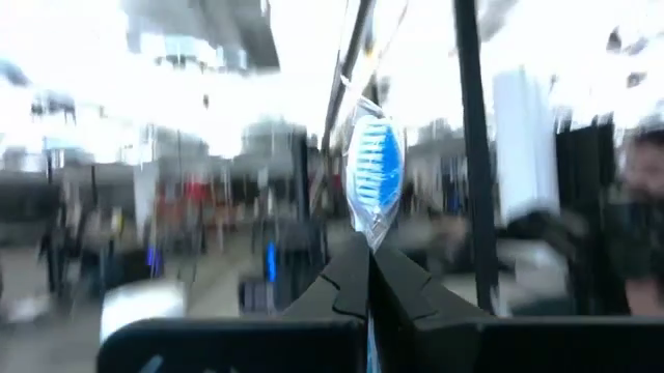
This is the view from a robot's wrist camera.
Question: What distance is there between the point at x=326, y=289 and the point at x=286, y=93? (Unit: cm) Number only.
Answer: 413.9

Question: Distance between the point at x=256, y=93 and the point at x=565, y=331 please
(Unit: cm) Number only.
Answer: 423.4

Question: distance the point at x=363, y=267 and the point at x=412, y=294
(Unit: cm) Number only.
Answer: 1.6

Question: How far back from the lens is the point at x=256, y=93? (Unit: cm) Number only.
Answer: 399.2

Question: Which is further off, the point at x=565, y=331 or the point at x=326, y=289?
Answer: point at x=326, y=289

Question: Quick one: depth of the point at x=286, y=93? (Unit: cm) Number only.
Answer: 399.9

